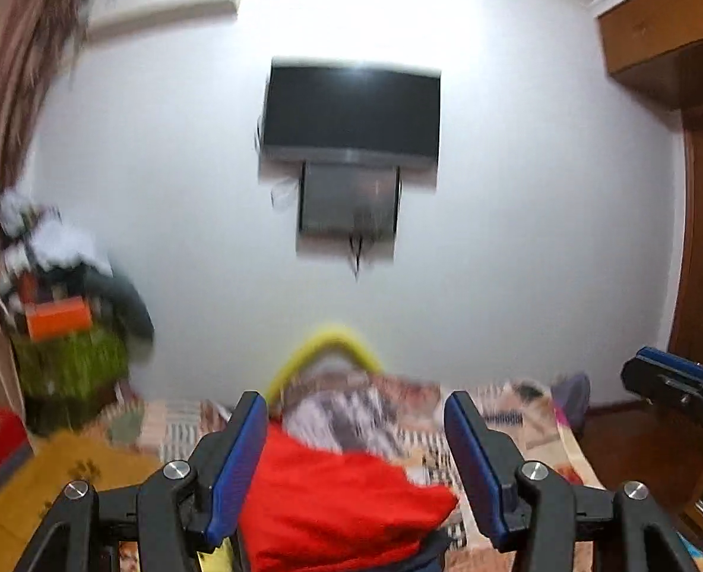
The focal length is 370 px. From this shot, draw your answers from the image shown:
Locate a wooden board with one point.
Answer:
[41, 495]

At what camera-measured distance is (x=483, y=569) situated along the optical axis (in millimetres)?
388

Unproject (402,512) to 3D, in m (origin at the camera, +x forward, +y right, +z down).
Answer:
(0.336, 0.054, 0.242)

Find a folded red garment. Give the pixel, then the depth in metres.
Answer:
[338,512], 0.316 metres

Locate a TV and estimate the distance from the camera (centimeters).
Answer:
(353,111), 136.5 centimeters

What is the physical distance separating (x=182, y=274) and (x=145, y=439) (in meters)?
0.83

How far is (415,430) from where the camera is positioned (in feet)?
2.61

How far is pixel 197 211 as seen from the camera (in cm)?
144.9

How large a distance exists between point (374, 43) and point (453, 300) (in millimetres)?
1232

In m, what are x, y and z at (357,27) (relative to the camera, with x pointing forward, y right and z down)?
(1.362, 0.024, -1.179)

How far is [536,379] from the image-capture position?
1726mm

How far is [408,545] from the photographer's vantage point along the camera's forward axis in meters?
0.32

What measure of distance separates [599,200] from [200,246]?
199.3 centimetres

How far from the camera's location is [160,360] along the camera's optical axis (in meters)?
1.54

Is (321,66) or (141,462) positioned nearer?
(141,462)

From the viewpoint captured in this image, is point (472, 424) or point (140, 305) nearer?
point (472, 424)

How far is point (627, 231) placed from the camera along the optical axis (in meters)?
1.62

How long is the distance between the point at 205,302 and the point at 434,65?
1.48 m

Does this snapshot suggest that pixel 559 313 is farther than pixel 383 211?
Yes

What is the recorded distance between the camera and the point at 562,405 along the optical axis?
4.779 feet
